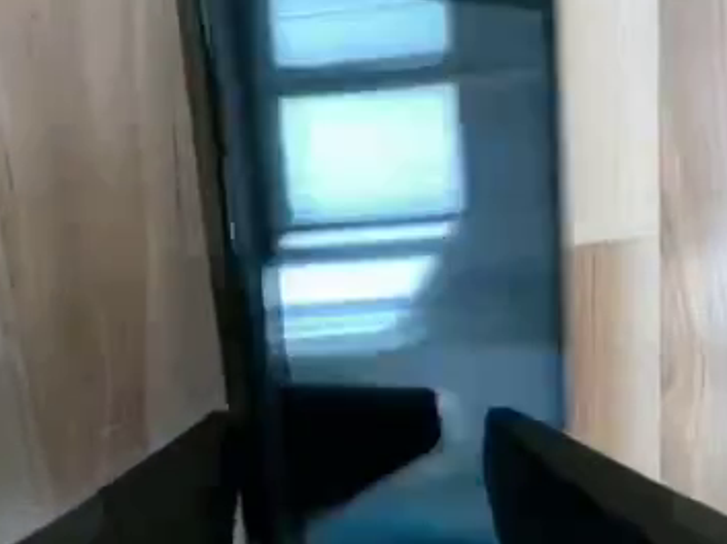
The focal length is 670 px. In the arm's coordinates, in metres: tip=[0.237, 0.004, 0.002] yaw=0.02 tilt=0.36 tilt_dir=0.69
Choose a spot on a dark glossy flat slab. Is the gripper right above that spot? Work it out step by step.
Dark glossy flat slab: at (396, 205)
Spot straight below the gripper: (370, 439)
Offset right in the picture: about 0.005 m
Offset up in the picture: about 0.038 m
Picture right, in the arm's axes = (cos(yaw), sin(yaw)) = (cos(0.02), sin(0.02)) = (1.000, 0.020)
Picture up, in the arm's axes = (-sin(yaw), cos(yaw)) = (-0.020, 1.000)
Move = offset right * picture right + offset up * picture up = 0.005 * (1.000, 0.020) + 0.038 * (-0.020, 1.000) = (0.004, 0.038) m
Target = tip + move = (0.237, 0.004) + (0.004, 0.038) = (0.241, 0.042) m
Length of the move = sqrt(0.004^2 + 0.038^2) = 0.038 m
Lined up (within 0.02 m)? 0.038 >= 0.02, so no
